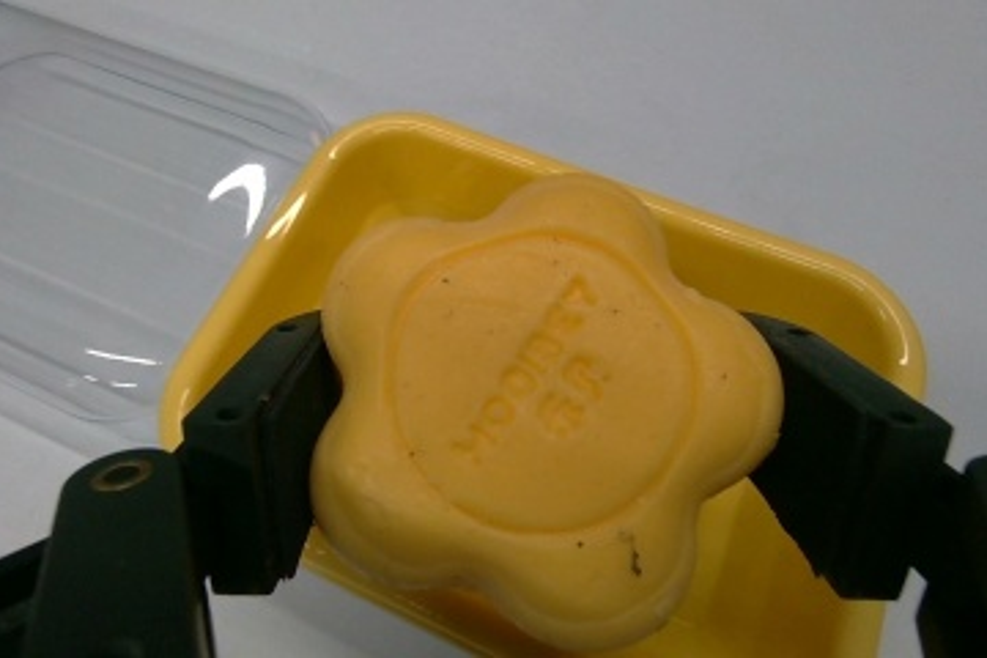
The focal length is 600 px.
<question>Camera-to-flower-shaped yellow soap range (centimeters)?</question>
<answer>about 6.7 centimeters</answer>
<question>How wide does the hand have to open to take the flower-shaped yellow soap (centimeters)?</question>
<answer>about 5.5 centimeters</answer>
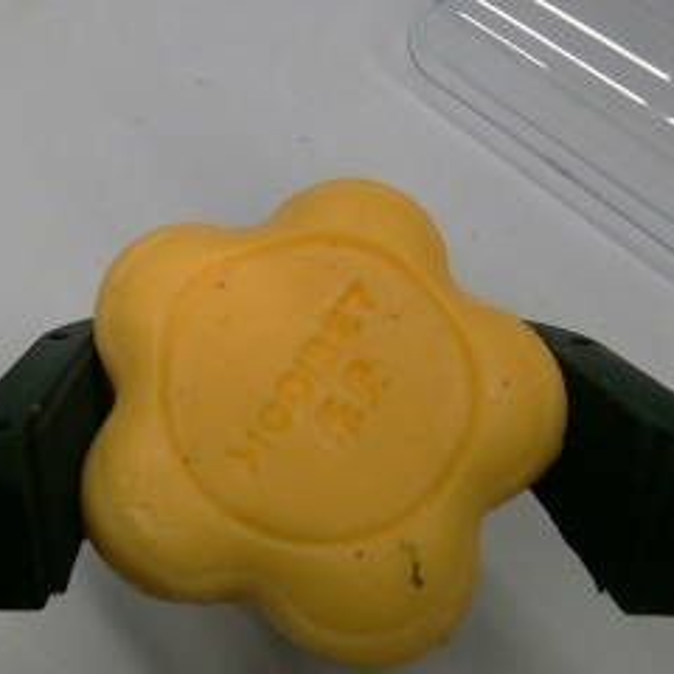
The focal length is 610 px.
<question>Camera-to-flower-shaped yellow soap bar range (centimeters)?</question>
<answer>about 6.8 centimeters</answer>
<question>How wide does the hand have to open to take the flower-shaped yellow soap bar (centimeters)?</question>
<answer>about 5.6 centimeters</answer>
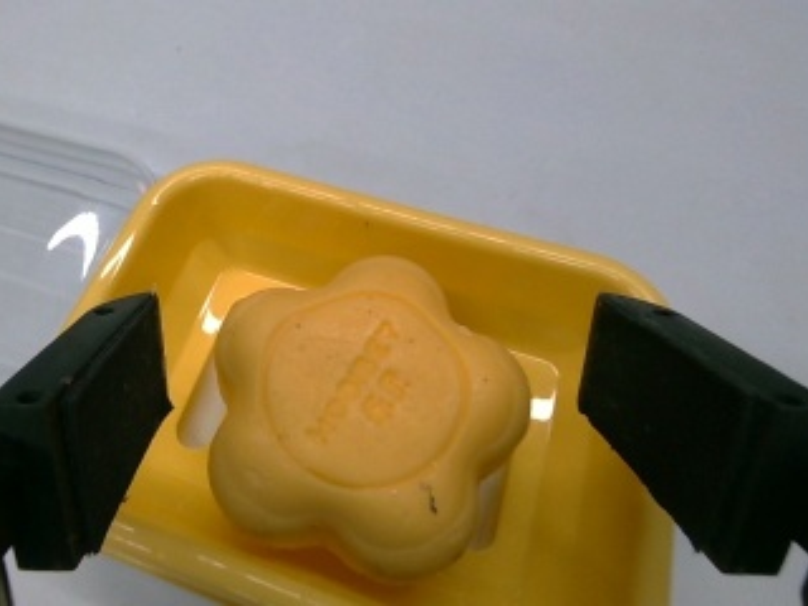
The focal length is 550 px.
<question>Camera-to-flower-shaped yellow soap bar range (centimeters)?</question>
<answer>about 10.1 centimeters</answer>
